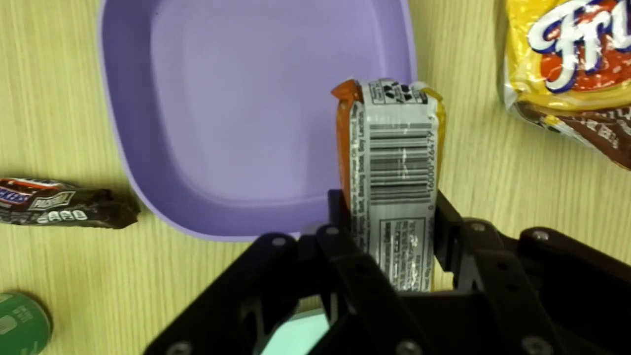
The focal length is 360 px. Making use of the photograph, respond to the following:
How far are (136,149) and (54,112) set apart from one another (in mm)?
79

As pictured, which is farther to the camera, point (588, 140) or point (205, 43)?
point (205, 43)

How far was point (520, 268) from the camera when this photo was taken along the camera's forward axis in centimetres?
9.4

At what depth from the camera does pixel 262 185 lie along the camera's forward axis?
250mm

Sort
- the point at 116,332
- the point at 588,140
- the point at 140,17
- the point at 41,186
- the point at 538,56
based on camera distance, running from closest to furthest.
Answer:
the point at 588,140
the point at 538,56
the point at 140,17
the point at 41,186
the point at 116,332

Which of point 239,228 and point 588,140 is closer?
point 588,140

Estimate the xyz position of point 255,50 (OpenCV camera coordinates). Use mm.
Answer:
(-41, -80, 235)

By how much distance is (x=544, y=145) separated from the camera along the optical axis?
0.231 metres

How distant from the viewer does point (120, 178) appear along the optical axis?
0.259 m

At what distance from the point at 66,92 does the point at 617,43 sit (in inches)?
13.55

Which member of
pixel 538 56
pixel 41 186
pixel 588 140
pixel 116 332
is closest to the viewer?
pixel 588 140

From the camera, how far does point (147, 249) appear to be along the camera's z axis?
0.267 m

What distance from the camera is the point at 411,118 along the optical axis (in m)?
0.137

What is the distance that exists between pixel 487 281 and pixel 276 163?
17.6cm

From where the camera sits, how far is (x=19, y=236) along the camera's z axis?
274mm

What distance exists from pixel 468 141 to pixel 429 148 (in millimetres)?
110

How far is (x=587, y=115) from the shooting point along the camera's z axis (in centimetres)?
18.0

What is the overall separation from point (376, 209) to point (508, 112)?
0.456 ft

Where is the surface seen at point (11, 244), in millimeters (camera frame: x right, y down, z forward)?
(-235, 55, 276)

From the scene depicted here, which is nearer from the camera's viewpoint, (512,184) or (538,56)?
(538,56)

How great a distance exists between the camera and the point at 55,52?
0.811 feet

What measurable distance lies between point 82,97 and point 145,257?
12.2 cm

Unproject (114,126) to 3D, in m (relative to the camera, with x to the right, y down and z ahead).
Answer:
(-0.125, -0.029, 0.219)
